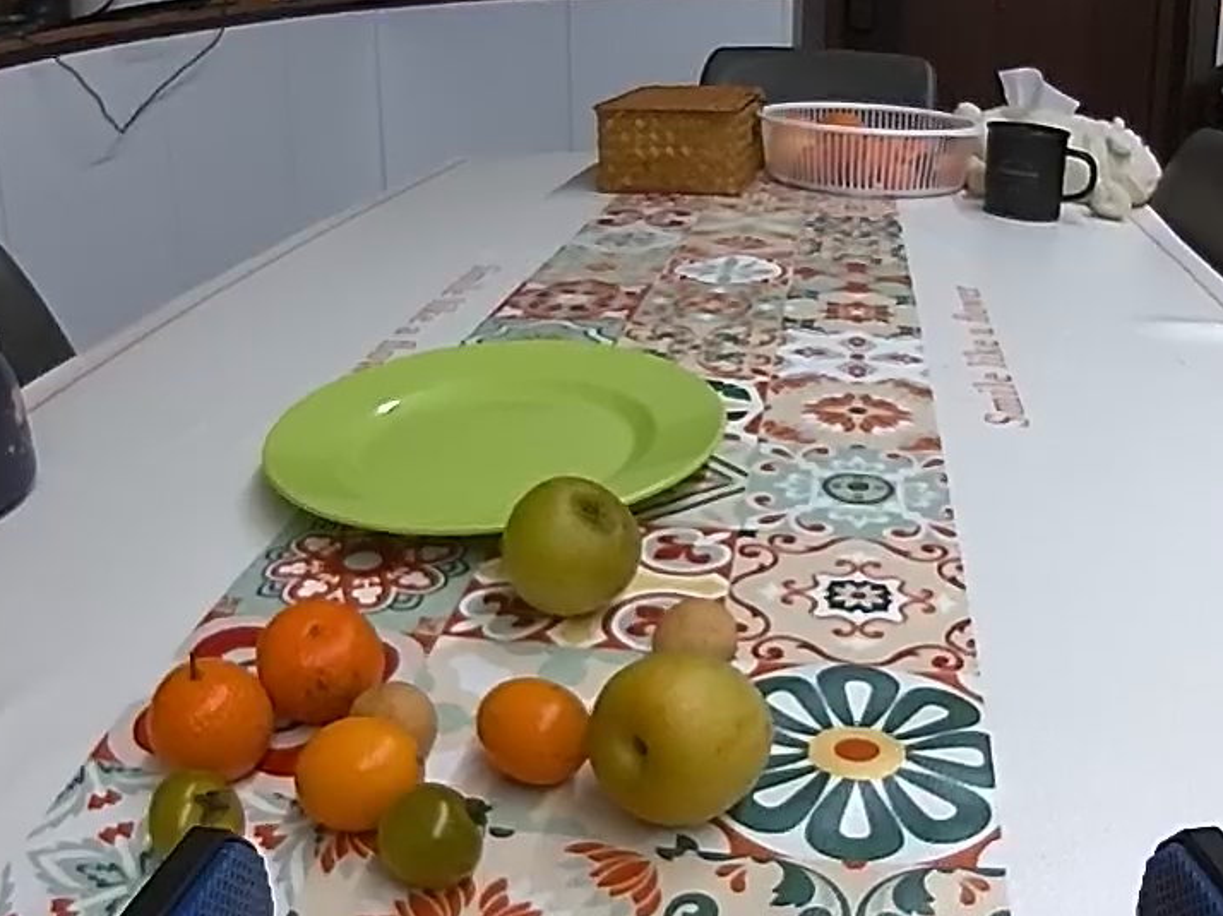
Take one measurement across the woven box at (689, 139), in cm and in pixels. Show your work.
Real size ≈ 17.0 cm
Edges: (598, 139), (759, 139)
Size in the image = 759 - 598 = 161 px
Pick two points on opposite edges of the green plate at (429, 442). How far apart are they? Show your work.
Real size ≈ 21.8 cm
Edges: (266, 473), (721, 400)
Size in the image = sqrt((721 - 266)^2 + (473 - 400)^2) = 461 px
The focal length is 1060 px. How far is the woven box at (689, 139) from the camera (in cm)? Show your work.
Distance = focal length * real size / size in the image = 1060 * 17.0 / 161 = 111.9 cm
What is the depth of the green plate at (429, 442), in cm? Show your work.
Distance = focal length * real size / size in the image = 1060 * 21.8 / 461 = 50.1 cm
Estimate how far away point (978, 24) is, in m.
2.284
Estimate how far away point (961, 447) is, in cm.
51.6
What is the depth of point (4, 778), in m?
0.289
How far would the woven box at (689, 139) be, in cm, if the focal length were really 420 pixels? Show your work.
Distance = focal length * real size / size in the image = 420 * 17.0 / 161 = 44.3 cm
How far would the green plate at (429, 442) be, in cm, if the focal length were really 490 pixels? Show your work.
Distance = focal length * real size / size in the image = 490 * 21.8 / 461 = 23.2 cm
